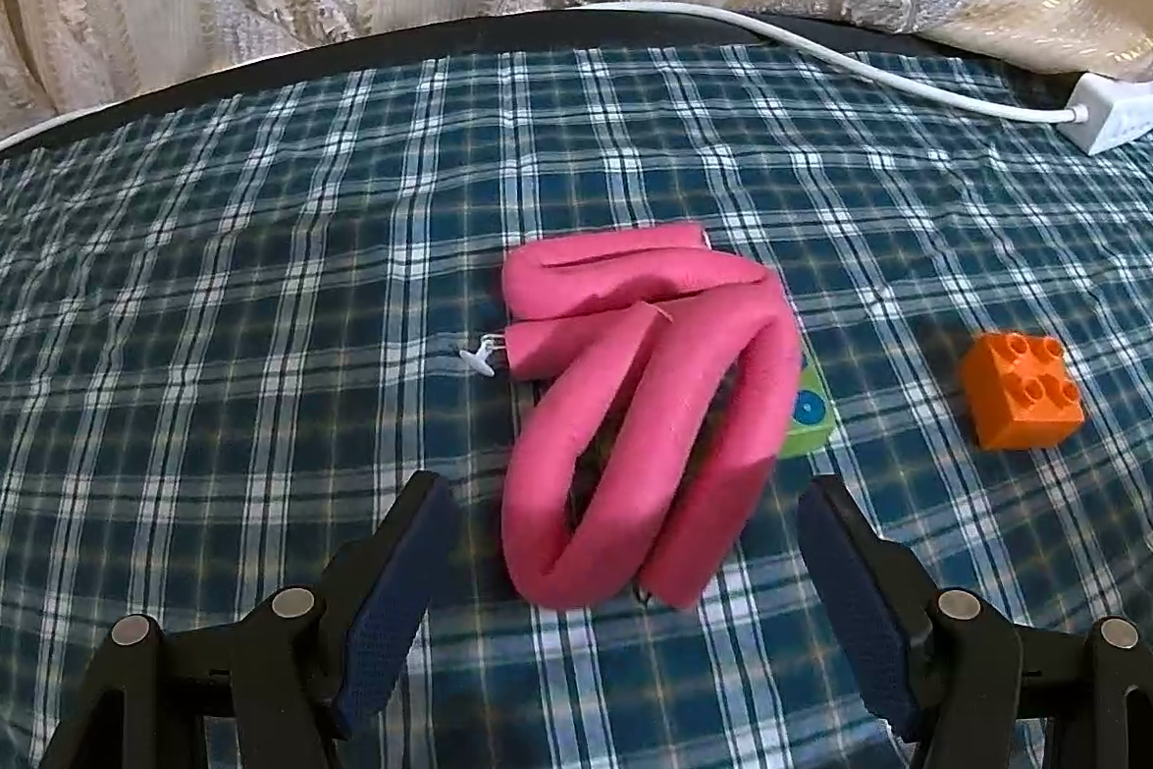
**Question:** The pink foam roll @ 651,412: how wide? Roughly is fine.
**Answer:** 6cm.

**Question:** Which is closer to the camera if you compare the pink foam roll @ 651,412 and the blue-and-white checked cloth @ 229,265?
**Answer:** The pink foam roll.

